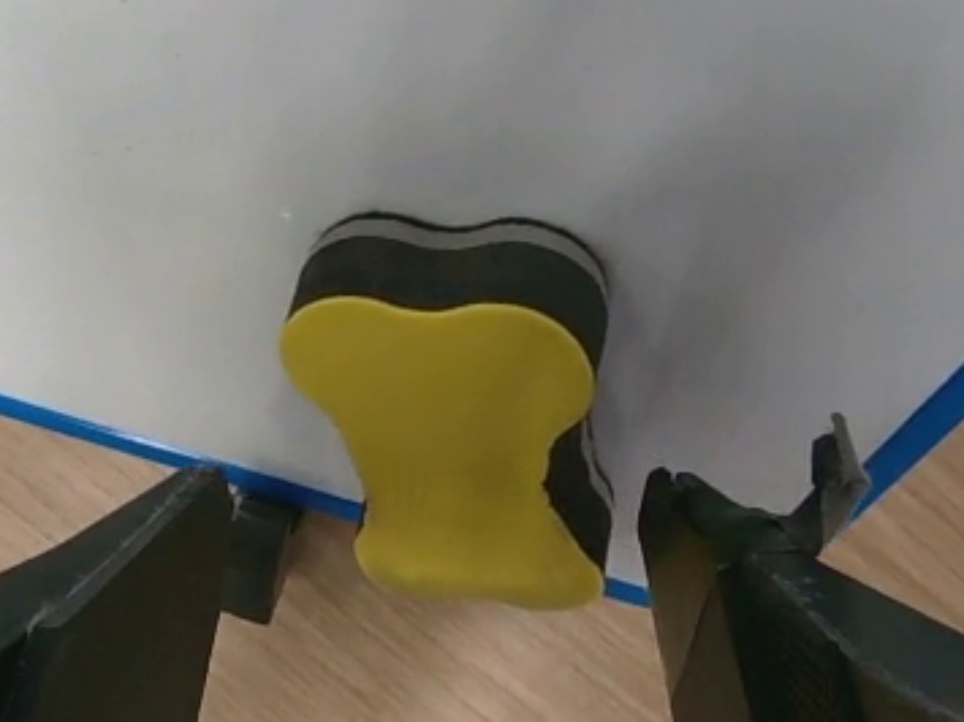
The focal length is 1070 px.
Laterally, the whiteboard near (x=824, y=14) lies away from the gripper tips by 3.9 cm to the right.
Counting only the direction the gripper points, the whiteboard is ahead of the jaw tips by 1.0 cm.
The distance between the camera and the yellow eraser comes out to 12.7 cm.
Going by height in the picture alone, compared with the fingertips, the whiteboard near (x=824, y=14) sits higher.
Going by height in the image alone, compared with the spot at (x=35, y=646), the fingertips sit higher.
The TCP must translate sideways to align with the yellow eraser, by 0.2 cm to the right.
